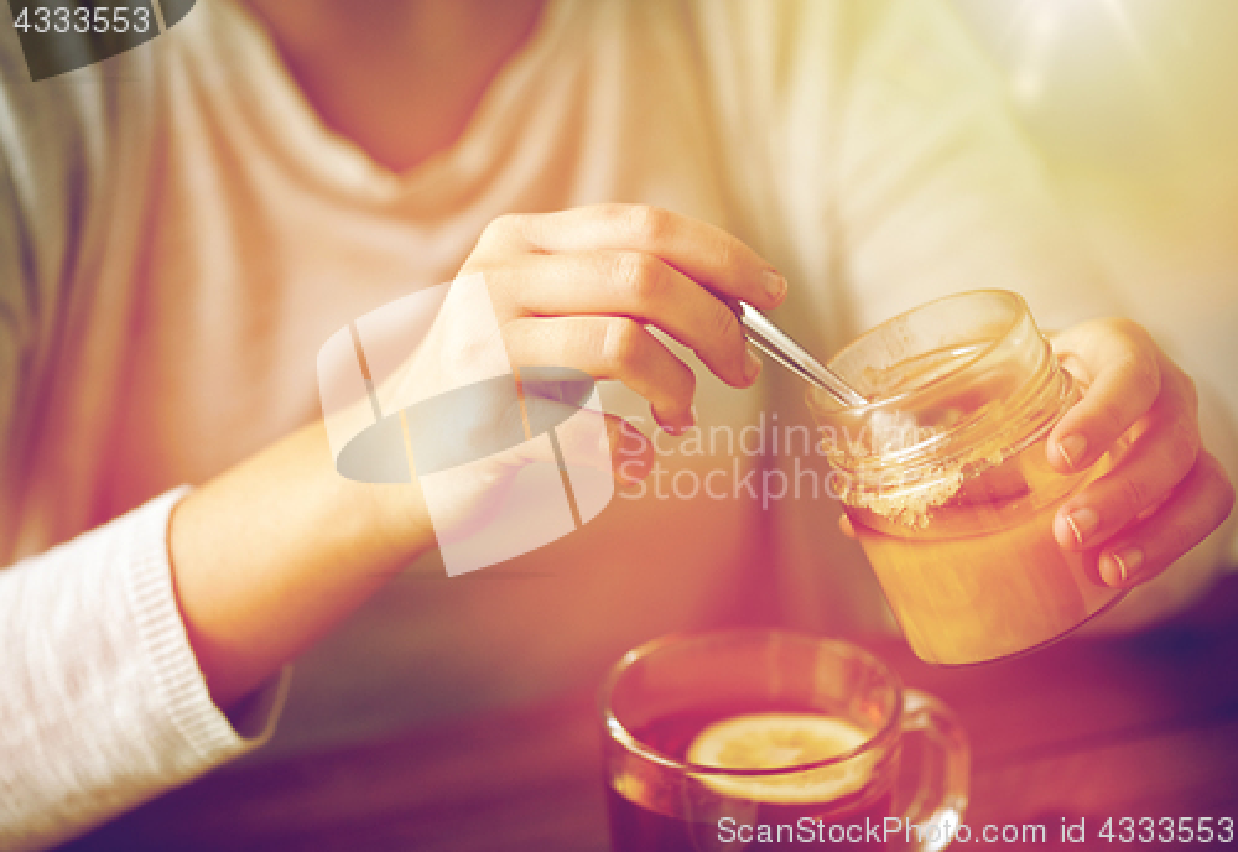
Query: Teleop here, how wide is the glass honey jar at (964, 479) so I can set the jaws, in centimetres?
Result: 7.2 cm.
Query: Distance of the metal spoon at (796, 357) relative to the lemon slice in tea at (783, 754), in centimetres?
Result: 11.4 cm.
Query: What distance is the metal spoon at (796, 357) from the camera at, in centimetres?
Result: 26.8 cm.
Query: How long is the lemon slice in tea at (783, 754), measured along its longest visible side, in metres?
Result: 0.054 m.
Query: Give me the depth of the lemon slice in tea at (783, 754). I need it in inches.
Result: 10.8 in.
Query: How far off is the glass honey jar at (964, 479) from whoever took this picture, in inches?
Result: 9.9 in.
